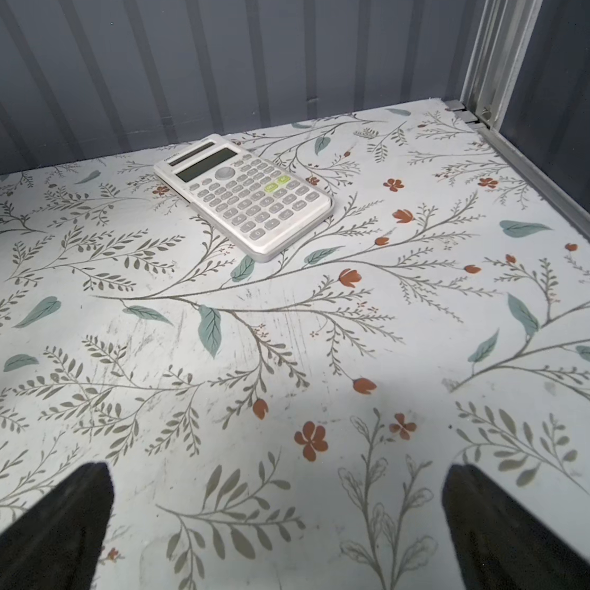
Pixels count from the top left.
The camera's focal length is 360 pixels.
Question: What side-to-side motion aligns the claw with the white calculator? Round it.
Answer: Left 1 in

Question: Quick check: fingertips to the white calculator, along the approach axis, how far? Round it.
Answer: About 9 in

